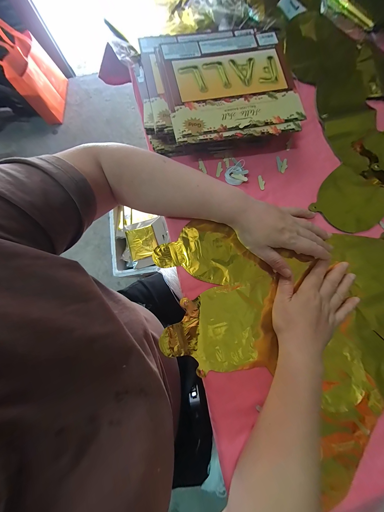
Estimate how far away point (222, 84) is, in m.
0.27
